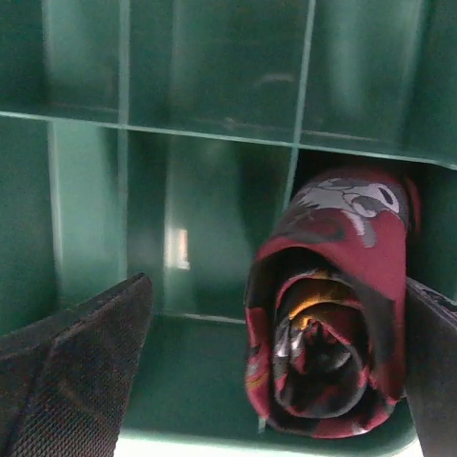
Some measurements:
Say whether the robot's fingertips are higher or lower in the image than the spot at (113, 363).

In the image, the robot's fingertips appear higher than the spot at (113, 363).

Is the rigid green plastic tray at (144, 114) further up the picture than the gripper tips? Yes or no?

Yes.

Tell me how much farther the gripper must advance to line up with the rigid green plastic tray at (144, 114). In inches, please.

I'd say 3.0 inches.

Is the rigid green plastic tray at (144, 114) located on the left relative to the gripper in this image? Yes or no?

Yes.

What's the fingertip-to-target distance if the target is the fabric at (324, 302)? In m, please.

0.033 meters away.

